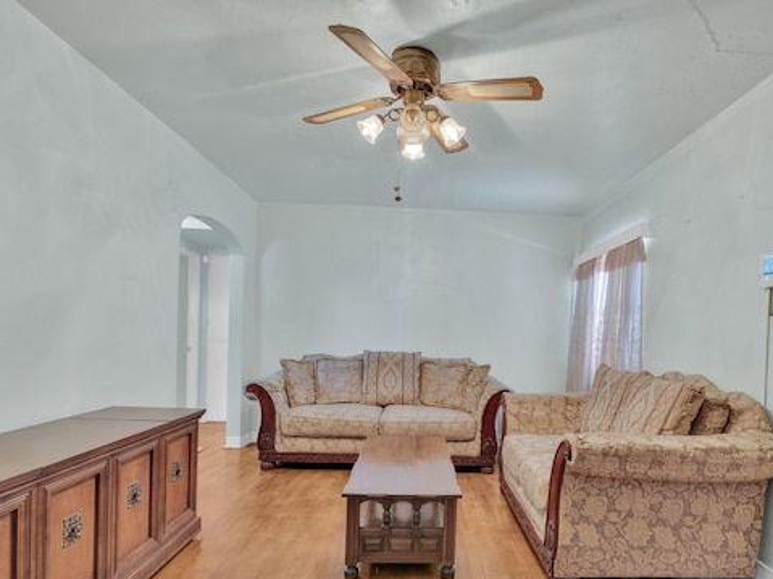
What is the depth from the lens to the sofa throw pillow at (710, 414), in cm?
239.6
